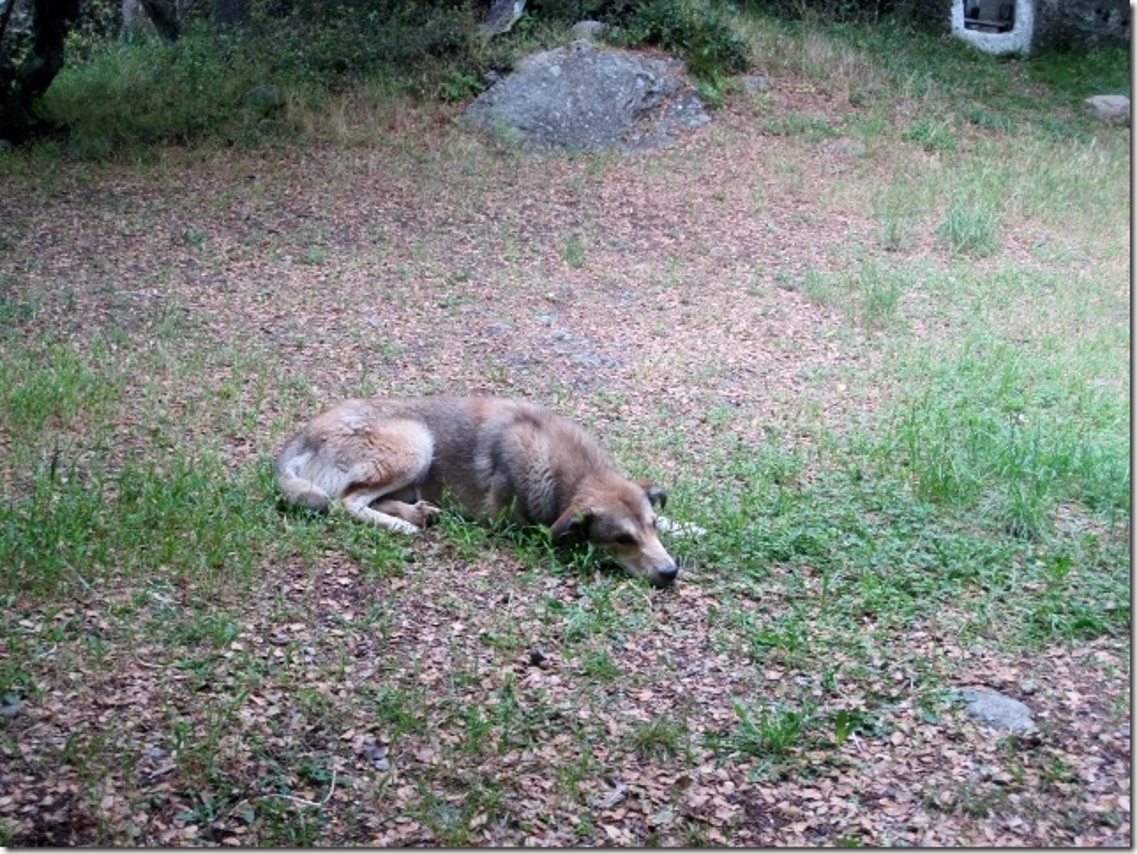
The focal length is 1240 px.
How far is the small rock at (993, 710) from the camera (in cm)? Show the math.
Edge pixels: (961, 696), (1034, 726)
Actual size ≈ 33.1 cm
Apparent size = √((1034 − 961)² + (726 − 696)²) = 79 px
Depth = focal length × actual size / apparent size = 1240 × 33.1 / 79 = 519.5 cm
